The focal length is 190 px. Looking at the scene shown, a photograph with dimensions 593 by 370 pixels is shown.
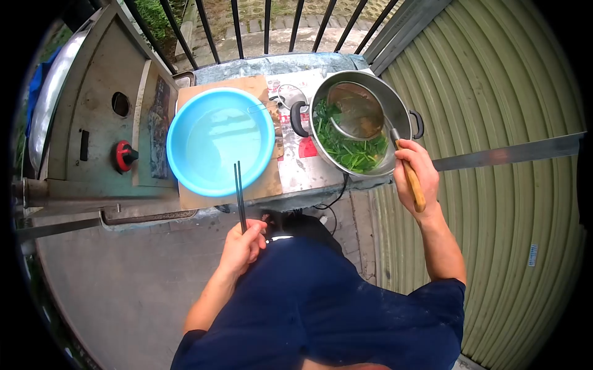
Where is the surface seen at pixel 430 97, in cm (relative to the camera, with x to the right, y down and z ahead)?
(63.0, -41.4, 71.0)

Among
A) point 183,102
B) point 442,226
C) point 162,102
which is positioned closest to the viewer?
point 442,226

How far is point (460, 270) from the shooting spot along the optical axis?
0.902 ft

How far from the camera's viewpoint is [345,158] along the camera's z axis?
22.96 inches

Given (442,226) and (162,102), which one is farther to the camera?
(162,102)

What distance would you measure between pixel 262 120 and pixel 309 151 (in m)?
0.21

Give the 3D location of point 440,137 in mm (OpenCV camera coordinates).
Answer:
(666, -212, 724)

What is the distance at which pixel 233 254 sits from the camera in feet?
1.14

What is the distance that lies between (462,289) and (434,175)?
273 millimetres

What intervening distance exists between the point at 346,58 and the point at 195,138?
2.422 ft

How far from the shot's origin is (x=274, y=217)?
1.42 metres

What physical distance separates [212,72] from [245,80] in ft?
0.59

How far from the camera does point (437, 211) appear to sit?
312 millimetres

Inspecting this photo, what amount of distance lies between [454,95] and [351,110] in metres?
0.52

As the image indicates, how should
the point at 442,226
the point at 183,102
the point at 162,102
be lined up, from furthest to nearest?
the point at 183,102 → the point at 162,102 → the point at 442,226

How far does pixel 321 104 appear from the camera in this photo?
1.908 feet

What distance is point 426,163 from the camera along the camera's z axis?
27.8cm

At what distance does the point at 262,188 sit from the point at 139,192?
40.3 centimetres

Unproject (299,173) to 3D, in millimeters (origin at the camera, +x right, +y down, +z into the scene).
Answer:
(-10, -26, 681)

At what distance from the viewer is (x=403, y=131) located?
54.7 centimetres

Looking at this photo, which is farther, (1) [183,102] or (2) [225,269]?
(1) [183,102]

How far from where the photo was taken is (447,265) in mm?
288

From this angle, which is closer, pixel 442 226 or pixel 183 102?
pixel 442 226
